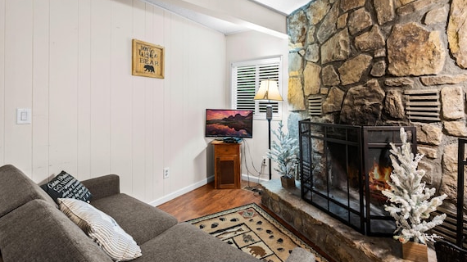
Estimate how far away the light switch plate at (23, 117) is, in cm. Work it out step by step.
Edges: (24, 108), (24, 124)
Physical size ≈ 13.5 cm
Size in pixels = 124 - 108 = 16 px
Focal length ≈ 220 px
Distance = focal length * physical size / size in pixels = 220 * 13.5 / 16 = 185.6 cm
